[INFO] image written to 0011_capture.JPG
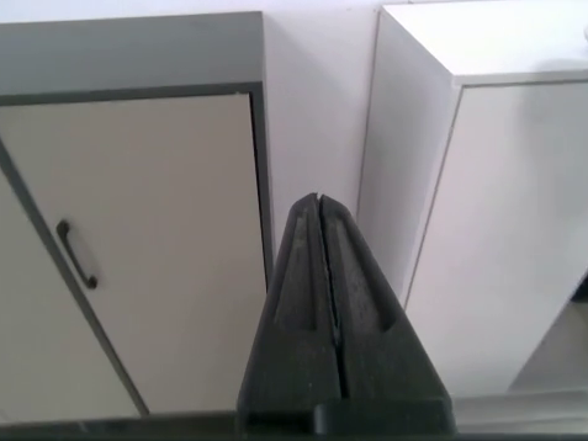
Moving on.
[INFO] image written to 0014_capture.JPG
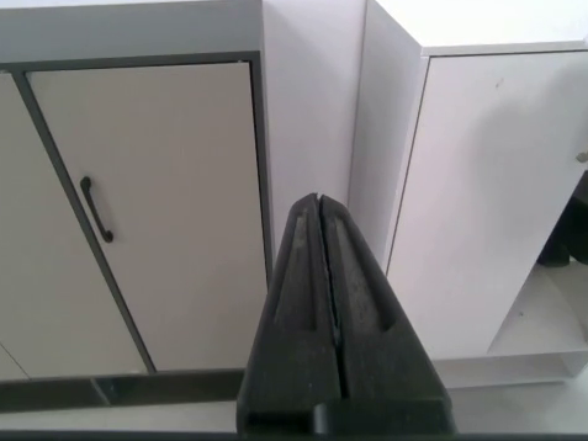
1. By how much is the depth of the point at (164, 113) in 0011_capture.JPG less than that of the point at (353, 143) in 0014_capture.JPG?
455 mm
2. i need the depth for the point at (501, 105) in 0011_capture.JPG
about 373 mm
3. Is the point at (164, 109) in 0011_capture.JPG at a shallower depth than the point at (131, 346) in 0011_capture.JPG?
yes
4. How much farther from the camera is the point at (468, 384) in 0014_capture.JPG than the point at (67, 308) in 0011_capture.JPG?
434 mm
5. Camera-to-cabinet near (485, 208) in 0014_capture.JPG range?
about 582 mm
